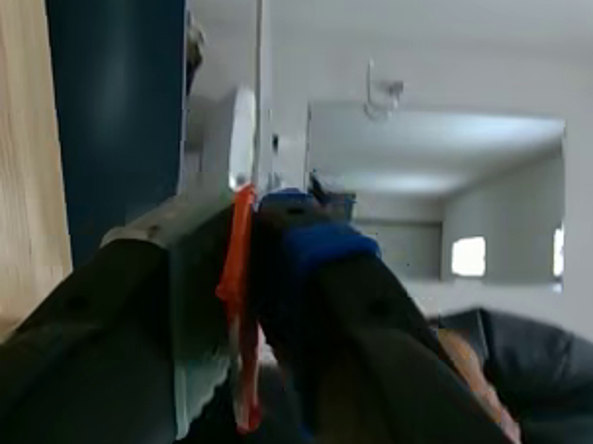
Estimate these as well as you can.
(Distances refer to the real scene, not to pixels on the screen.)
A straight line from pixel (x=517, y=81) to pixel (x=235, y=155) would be 1.05 meters long.
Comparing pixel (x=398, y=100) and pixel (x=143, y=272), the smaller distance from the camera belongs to pixel (x=143, y=272).
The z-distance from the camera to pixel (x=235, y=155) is 2.26 meters.
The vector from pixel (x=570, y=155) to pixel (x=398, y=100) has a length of 0.62 meters.
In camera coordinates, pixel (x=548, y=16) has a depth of 2.29 meters.
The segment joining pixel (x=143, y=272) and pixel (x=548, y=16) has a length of 2.41 meters.
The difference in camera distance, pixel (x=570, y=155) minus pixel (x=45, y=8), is 2.09 meters.
